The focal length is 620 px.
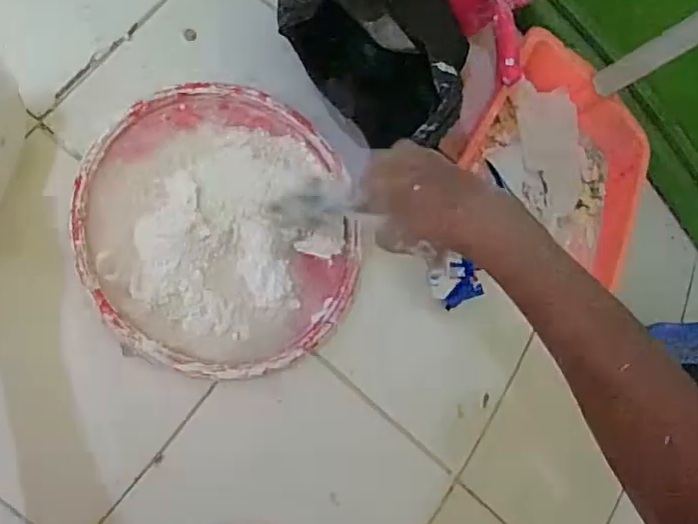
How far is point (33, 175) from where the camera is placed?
20.38 inches

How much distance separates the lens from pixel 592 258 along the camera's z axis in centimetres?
82.8

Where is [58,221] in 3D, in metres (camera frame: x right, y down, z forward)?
(-0.266, -0.038, 0.520)

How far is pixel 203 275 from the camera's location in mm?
561

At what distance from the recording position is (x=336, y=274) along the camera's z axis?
62.6 centimetres

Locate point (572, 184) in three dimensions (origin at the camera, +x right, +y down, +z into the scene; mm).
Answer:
(319, -99, 813)

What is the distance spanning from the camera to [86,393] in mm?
505

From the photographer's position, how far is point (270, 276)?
590mm

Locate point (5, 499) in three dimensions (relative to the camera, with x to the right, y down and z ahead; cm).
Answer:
(-29.0, 22.0, 45.7)

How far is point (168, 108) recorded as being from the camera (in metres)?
0.581

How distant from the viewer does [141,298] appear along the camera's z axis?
1.753ft

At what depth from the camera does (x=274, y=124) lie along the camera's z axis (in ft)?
2.079
